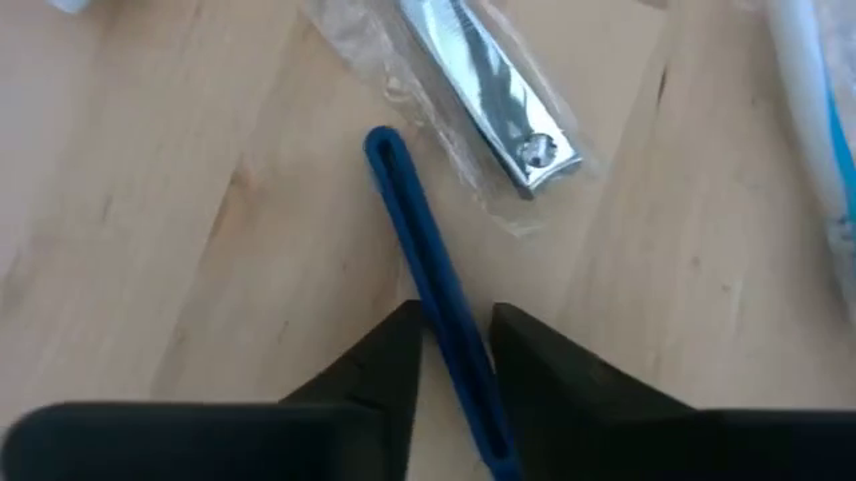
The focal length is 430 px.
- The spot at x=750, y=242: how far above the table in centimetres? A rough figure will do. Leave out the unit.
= 0
